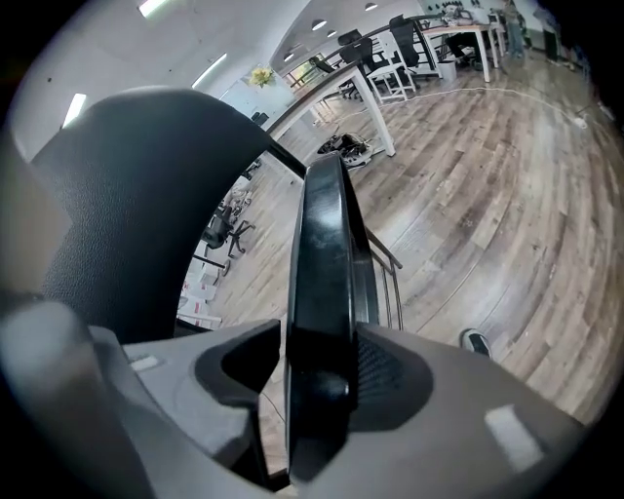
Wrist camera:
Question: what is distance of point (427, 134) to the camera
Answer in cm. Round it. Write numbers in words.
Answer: Eighty-six centimetres

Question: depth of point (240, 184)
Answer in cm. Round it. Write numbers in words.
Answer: Two hundred seventy-nine centimetres

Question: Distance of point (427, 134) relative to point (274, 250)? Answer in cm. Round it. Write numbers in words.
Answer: One hundred eighty-two centimetres

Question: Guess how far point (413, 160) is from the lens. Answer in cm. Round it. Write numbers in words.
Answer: Eighty-eight centimetres

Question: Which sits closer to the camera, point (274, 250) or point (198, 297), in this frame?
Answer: Point (274, 250)

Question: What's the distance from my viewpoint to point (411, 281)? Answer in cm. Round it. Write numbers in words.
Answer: Sixty-five centimetres

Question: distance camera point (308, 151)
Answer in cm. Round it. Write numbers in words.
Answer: Two hundred eight centimetres

